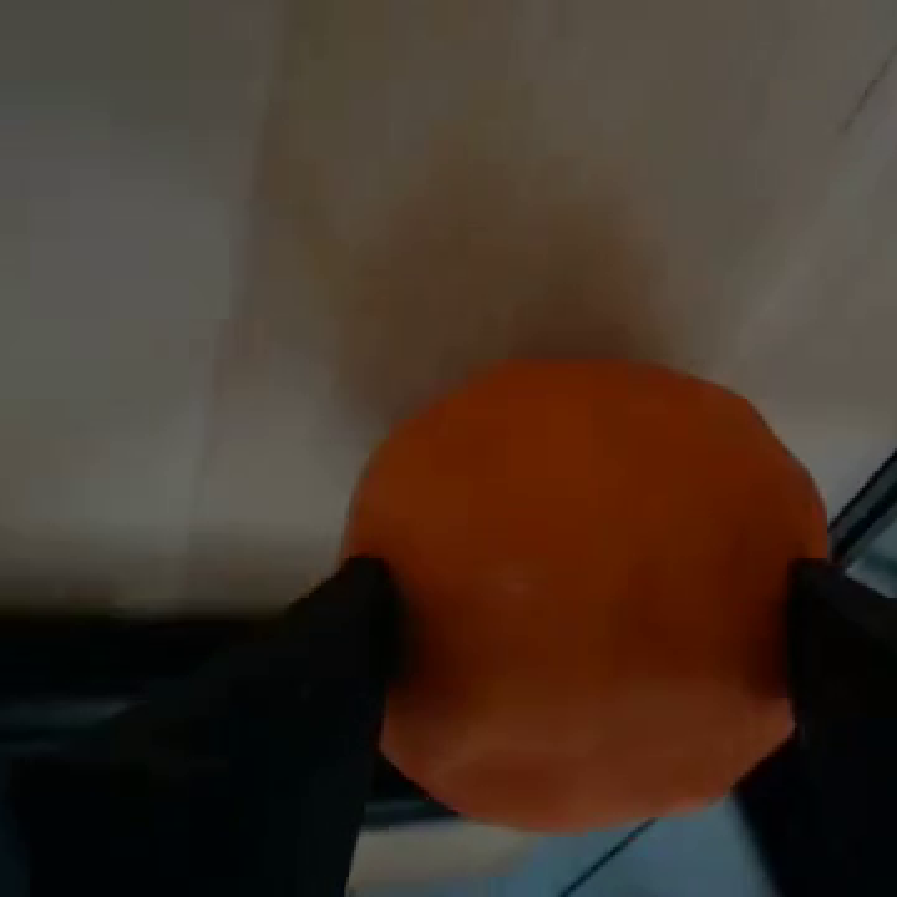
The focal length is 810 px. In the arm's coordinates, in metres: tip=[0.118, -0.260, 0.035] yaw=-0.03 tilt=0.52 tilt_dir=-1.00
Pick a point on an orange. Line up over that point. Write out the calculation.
Orange: pixel (579, 586)
Where the gripper would land: (588, 596)
Gap right in the image ≈ -0.004 m
Gap up in the image ≈ 0.013 m
Image right, in the arm's axes = (cos(yaw), sin(yaw)) = (cos(-0.03), sin(-0.03)) = (1.000, -0.030)
Image up, in the arm's axes = (-sin(yaw), cos(yaw)) = (0.030, 1.000)
Move = gap right × image right + gap up × image up = -0.004 × (1.000, -0.030) + 0.013 × (0.030, 1.000) = (-0.004, 0.013) m
New position = tip + move = (0.118, -0.260) + (-0.004, 0.013) = (0.114, -0.247) m
Distance to move = √((-0.004)² + 0.013²) = 0.014 m
Lined up to begin with (within 0.02 m)? 0.014 < 0.02, so yes
